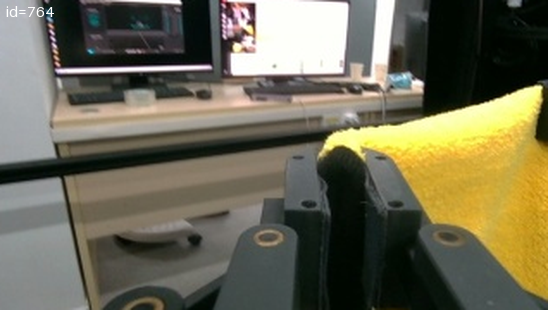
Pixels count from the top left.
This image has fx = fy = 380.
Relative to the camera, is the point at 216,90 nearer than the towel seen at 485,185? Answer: Nope.
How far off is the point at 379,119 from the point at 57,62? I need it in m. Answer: About 1.30 metres.
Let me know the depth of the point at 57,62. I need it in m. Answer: About 1.44 metres.
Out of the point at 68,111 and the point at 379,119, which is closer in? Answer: The point at 68,111.
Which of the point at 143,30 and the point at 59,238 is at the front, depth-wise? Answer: The point at 59,238.
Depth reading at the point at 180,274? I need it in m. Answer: About 1.61 metres.
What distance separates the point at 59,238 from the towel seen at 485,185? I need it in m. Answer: About 1.34 metres.
